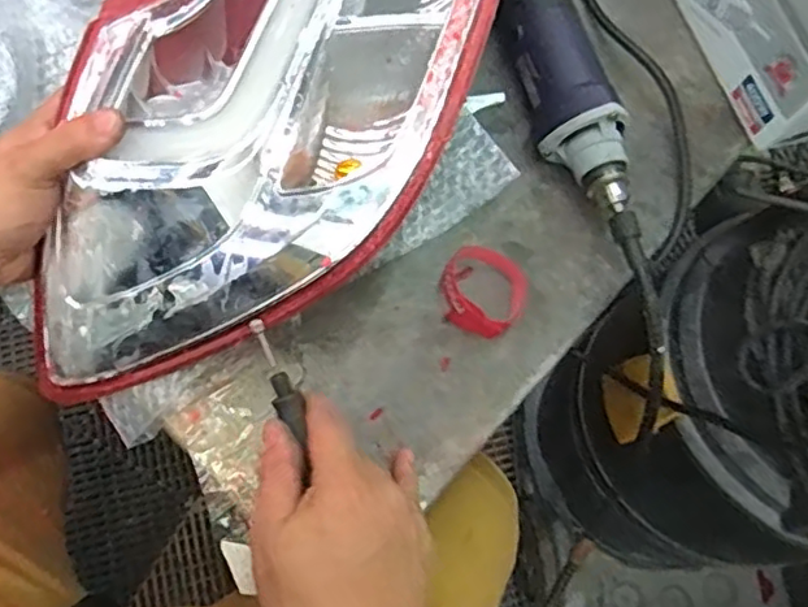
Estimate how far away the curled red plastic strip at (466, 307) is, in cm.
48.9
